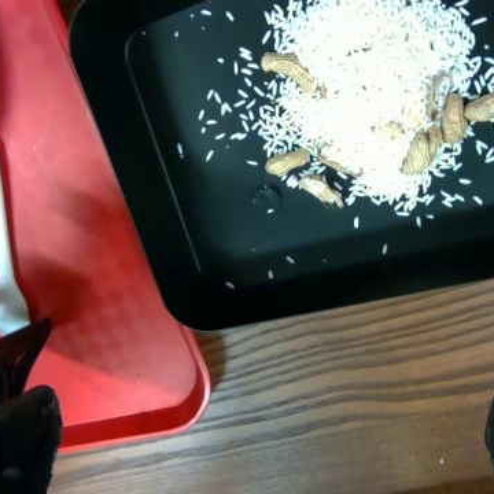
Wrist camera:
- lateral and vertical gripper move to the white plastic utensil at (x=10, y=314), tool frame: 19.4 centimetres to the left / 11.0 centimetres down
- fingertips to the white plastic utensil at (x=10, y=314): 30.0 centimetres
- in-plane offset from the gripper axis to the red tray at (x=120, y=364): 11.3 centimetres to the left / 14.3 centimetres down
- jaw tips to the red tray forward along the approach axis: 18.7 centimetres
